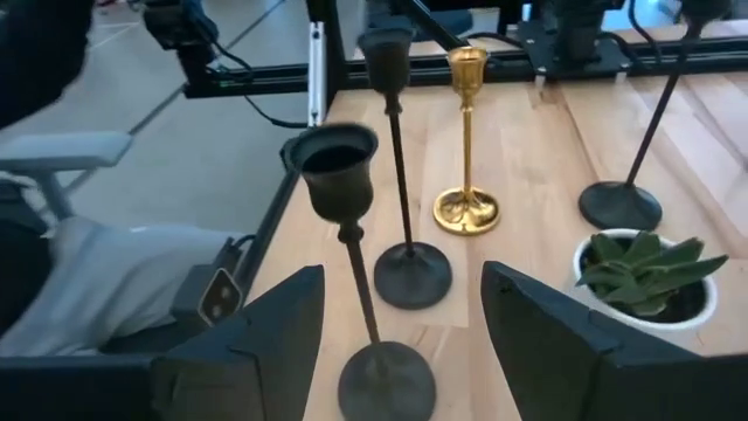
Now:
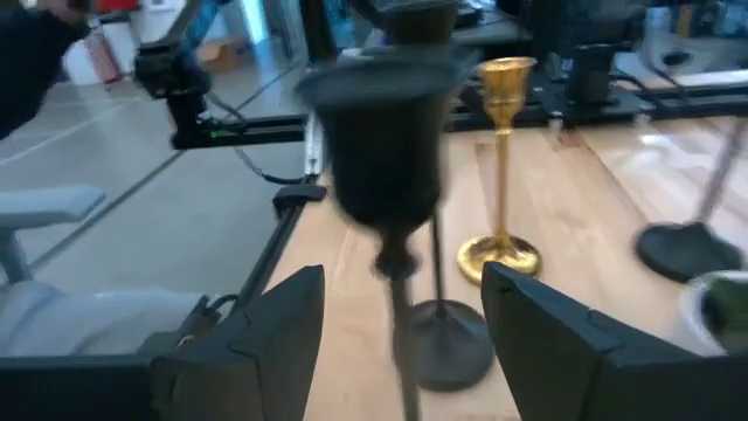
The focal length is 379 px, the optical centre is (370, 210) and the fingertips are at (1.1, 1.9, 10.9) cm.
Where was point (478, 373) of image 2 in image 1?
[437, 296]
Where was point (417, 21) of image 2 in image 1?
[380, 57]
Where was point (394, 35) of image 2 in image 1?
[368, 66]
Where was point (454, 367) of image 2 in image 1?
[419, 293]
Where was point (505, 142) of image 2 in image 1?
[469, 117]
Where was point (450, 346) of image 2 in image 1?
[417, 278]
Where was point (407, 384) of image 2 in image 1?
[367, 305]
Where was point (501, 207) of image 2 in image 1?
[466, 170]
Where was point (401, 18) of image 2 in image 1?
[368, 53]
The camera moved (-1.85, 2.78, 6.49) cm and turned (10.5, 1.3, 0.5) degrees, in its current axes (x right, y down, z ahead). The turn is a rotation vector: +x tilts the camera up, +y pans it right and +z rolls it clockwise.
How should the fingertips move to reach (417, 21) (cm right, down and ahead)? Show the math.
Match in image 1: (380, 57)
Lens distortion: small
Corrected for the turn = (380, 57) rotated by (-10.5, -1.3, -0.5) degrees = (370, 133)
Disparity in y = 133 - 21 = 112 px
Pixels from centre = 133 - 210 = -77 px
Depth = (focal length * move down - pixels from centre * move ahead) / disparity = (379 * 2.78 - (-77) * 6.49) / 112 = (1053.62 - (-499.73)) / 112 = 1553.35 / 112 = 13.9 cm
Right of the camera = (x - centre x) * depth / focal length = (417 - 370) * 13.9 / 379 = 1.7 cm
Down from the camera = (y - centre y) * depth / focal length = (21 - 210) * 13.9 / 379 = -6.9 cm
Offset = (right, down, depth) - fingertips = (1.7, -6.9, 13.9) - (1.1, 1.9, 10.9) = (0.6, -8.8, 3.0) cm
Between the fingers? no
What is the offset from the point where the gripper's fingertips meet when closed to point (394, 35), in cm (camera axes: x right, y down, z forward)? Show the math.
Match in image 1: (368, 66)
Lens distortion: small
Corrected for the turn = (368, 66) rotated by (-10.5, -1.3, -0.5) degrees = (359, 141)
Disparity in y = 141 - 35 = 106 px
Pixels from centre = 141 - 210 = -69 px
Depth = (focal length * move down - pixels from centre * move ahead) / disparity = (379 * 2.78 - (-69) * 6.49) / 106 = (1053.62 - (-447.81)) / 106 = 1501.43 / 106 = 14.2 cm
Right of the camera = (x - centre x) * depth / focal length = (394 - 370) * 14.2 / 379 = 0.9 cm
Down from the camera = (y - centre y) * depth / focal length = (35 - 210) * 14.2 / 379 = -6.6 cm
Offset = (right, down, depth) - fingertips = (0.9, -6.6, 14.2) - (1.1, 1.9, 10.9) = (-0.2, -8.5, 3.3) cm
Between the fingers? no
